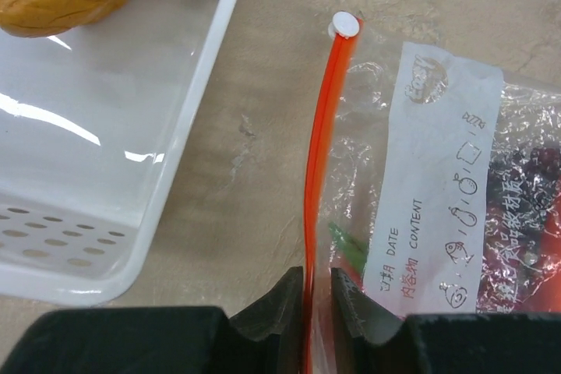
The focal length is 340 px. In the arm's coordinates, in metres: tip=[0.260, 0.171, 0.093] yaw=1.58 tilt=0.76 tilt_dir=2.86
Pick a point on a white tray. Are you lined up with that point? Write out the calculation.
White tray: at (94, 89)
Spot straight below the gripper: (284, 243)
Offset right in the picture ≈ -0.108 m
Offset up in the picture ≈ 0.093 m
Picture right, in the arm's axes = (cos(yaw), sin(yaw)) = (cos(1.58), sin(1.58)) = (-0.009, 1.000)
Picture up, in the arm's axes = (-sin(yaw), cos(yaw)) = (-1.000, -0.009)
Move = offset right · picture right + offset up · picture up = -0.108 · (-0.009, 1.000) + 0.093 · (-1.000, -0.009) = (-0.092, -0.109) m
Target = tip + move = (0.260, 0.171) + (-0.092, -0.109) = (0.168, 0.062) m
Length of the move = √((-0.092)² + (-0.109)²) = 0.143 m
Lined up (within 0.02 m)? 0.143 ≥ 0.02, so no
